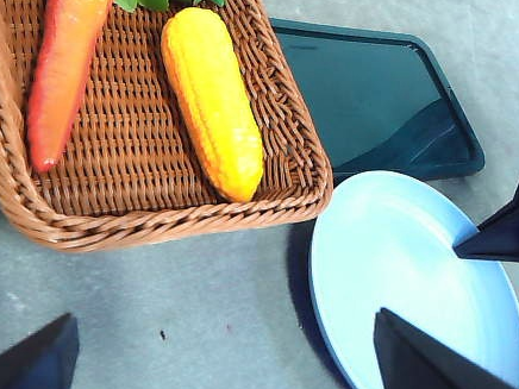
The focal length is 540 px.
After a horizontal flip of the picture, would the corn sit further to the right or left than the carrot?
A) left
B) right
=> A)
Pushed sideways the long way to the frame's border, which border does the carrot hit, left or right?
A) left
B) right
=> B)
